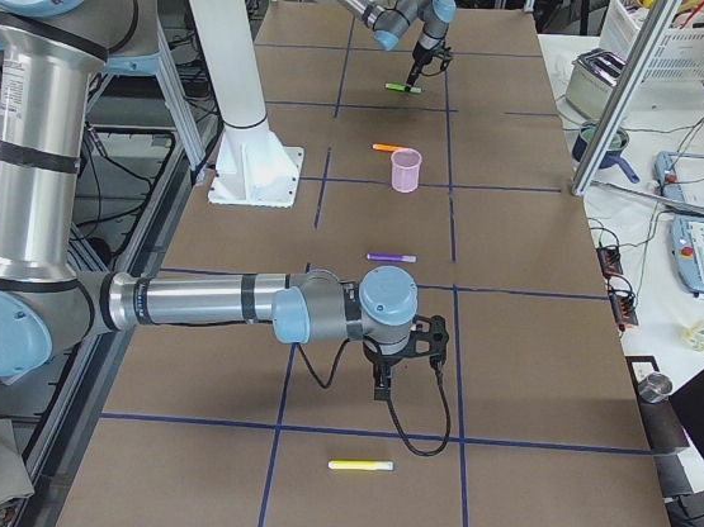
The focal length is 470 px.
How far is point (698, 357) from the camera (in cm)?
123.0
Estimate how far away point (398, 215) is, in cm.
139.5
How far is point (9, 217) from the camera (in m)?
0.557
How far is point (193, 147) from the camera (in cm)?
138.7
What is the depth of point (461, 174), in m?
1.504
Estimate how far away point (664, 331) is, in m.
1.290
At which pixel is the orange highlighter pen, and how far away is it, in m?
(376, 146), 1.574 m
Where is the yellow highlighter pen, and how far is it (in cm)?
(371, 465), 97.2 cm
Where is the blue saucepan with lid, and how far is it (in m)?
(613, 156), 1.605 m
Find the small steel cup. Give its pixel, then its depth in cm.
(655, 388), 109.2 cm
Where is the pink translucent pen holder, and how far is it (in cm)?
(405, 167), 139.1 cm
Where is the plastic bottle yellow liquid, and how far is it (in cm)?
(699, 335), 121.3 cm
